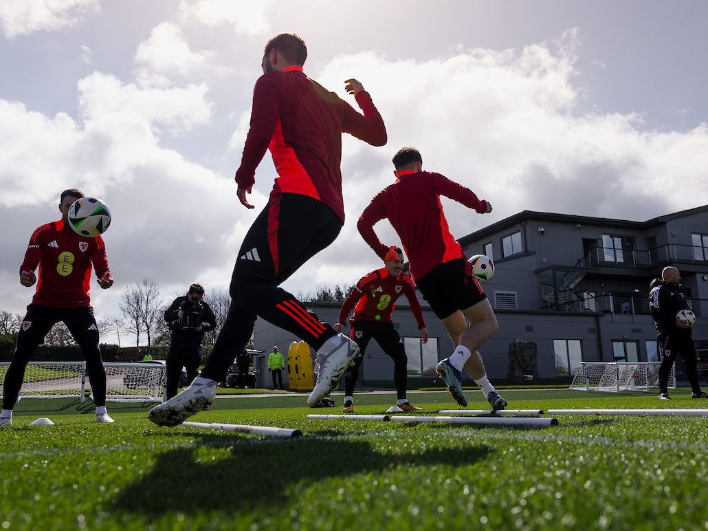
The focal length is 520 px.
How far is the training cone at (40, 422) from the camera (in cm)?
512.9
